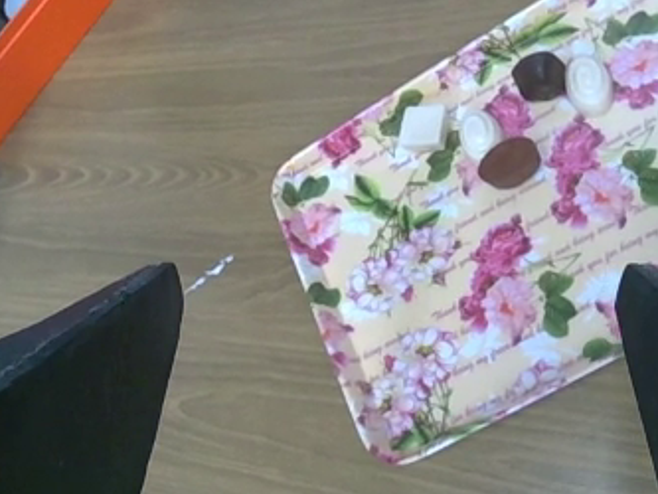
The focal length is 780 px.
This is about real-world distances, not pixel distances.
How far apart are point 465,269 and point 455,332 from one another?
0.122 feet

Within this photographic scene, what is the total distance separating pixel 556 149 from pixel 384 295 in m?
0.133

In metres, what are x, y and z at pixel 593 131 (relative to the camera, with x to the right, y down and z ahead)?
(0.153, -0.067, 0.432)

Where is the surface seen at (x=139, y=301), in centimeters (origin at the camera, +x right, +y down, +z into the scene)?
(-3.1, 0.9, 13.2)

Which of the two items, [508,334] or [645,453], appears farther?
[508,334]

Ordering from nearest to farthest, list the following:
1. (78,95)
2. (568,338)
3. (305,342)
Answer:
(568,338) → (305,342) → (78,95)

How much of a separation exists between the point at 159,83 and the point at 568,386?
39.7cm

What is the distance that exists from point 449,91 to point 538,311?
15.6 cm

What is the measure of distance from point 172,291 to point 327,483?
33.0 cm

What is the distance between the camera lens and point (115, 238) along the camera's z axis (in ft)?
1.940

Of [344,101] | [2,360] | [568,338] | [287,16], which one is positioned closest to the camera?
[2,360]

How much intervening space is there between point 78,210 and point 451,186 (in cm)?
31.1

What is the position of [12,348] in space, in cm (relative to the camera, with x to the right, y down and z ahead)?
(-4.2, 1.4, 10.7)

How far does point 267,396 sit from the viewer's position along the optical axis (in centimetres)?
48.8

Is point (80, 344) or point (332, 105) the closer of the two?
point (80, 344)

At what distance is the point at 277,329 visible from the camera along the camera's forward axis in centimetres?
49.9

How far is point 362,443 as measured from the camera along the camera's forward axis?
1.472 feet

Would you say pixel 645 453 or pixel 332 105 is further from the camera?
pixel 332 105

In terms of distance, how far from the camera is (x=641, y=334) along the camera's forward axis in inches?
5.29

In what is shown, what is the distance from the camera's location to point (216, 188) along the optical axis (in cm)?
56.0

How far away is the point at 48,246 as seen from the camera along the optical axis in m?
0.623

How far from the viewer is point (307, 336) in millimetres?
488

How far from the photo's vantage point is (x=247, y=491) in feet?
1.556
